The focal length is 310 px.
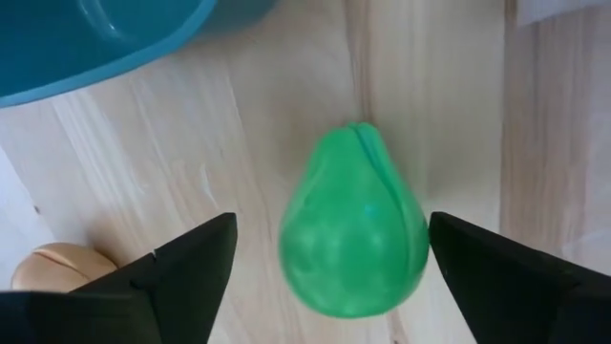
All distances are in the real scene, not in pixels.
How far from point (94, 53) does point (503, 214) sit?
160 millimetres

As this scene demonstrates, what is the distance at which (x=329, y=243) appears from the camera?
0.096 meters

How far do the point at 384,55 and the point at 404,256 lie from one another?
2.57 inches

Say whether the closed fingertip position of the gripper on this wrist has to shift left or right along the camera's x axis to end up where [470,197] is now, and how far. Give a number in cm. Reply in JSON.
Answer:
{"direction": "right", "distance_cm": 5.0}

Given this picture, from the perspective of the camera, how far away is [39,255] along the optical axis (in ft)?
0.499

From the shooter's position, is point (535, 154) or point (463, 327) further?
point (463, 327)

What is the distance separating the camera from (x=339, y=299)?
98mm

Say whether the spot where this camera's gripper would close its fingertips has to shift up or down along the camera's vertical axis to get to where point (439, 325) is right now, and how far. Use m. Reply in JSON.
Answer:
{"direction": "down", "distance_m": 0.049}

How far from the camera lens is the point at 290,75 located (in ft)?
0.367

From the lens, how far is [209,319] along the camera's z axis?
0.282 feet

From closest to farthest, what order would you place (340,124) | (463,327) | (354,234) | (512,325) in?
1. (512,325)
2. (354,234)
3. (340,124)
4. (463,327)

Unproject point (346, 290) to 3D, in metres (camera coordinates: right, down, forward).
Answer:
(0.012, 0.036, 0.096)

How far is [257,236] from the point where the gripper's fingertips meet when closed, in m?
0.049

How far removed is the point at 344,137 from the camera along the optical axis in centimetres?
10.5

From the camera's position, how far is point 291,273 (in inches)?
4.07

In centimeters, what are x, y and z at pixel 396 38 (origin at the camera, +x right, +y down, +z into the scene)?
(2.9, -4.5, 10.0)

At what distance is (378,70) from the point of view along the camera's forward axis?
0.105 m

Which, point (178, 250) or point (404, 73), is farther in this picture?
point (404, 73)

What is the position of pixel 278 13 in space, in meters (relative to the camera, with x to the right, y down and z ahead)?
(-0.010, -0.055, 0.105)

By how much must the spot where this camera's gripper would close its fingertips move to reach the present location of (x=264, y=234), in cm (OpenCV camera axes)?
(-3.0, 0.8, 3.3)

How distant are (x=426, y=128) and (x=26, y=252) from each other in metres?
0.237

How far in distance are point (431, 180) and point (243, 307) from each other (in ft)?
0.379

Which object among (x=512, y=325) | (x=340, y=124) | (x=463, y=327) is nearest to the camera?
(x=512, y=325)

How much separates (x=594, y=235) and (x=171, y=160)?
169mm

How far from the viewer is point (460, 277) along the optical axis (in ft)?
0.295

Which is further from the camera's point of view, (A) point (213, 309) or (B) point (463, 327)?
(B) point (463, 327)

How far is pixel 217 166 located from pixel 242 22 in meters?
0.059
